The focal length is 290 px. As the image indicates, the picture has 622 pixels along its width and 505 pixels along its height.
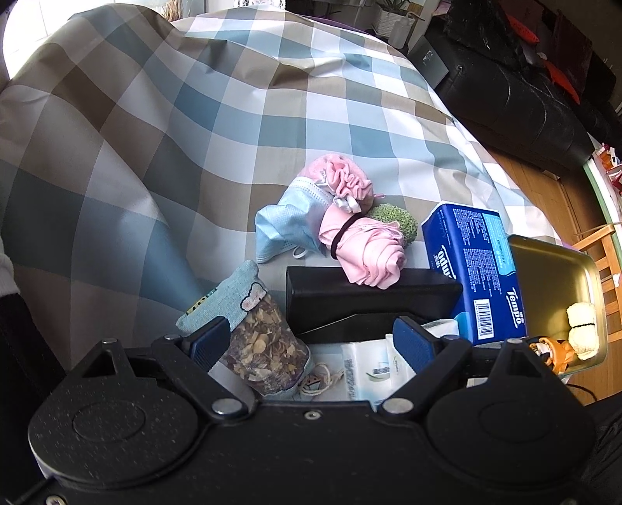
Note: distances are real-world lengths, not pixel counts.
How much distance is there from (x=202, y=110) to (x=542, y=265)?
55.5 centimetres

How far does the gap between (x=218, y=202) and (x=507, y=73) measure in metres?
1.208

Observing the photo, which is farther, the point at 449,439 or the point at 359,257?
the point at 359,257

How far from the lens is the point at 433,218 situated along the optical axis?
310mm

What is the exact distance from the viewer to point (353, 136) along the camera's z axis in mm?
384

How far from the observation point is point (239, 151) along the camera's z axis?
0.339m

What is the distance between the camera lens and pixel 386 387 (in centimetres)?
23.3

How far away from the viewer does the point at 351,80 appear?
0.433 m

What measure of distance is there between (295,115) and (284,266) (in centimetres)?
22.9

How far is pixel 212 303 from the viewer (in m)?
0.196

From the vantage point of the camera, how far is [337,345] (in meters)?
0.271

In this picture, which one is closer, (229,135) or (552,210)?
(229,135)

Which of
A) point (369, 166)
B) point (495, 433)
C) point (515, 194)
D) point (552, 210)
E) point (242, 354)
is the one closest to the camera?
point (495, 433)

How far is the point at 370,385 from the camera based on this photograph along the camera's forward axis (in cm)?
23.2

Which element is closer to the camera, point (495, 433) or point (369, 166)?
point (495, 433)

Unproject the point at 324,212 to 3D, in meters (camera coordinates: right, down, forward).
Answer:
(0.010, -0.037, 0.259)

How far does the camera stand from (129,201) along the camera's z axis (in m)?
0.185

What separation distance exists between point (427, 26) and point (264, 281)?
1.230 m

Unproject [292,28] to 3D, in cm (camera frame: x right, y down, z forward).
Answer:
(-4.2, -45.2, 45.5)

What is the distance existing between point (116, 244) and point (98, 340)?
0.074 m

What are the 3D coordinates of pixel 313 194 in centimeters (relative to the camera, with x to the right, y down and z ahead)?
(0.0, -5.2, 25.7)

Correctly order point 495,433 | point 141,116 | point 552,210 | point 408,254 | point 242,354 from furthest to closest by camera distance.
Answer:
point 552,210 → point 408,254 → point 141,116 → point 242,354 → point 495,433

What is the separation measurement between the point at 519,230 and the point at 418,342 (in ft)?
1.535
